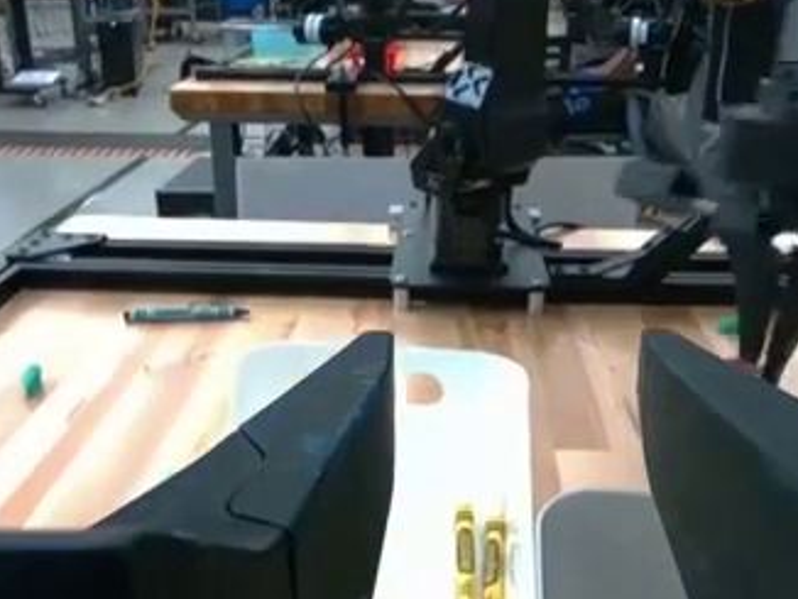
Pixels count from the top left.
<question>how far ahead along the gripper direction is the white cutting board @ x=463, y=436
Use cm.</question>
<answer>23.9 cm</answer>
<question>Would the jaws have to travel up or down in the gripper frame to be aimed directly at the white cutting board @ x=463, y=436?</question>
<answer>down</answer>
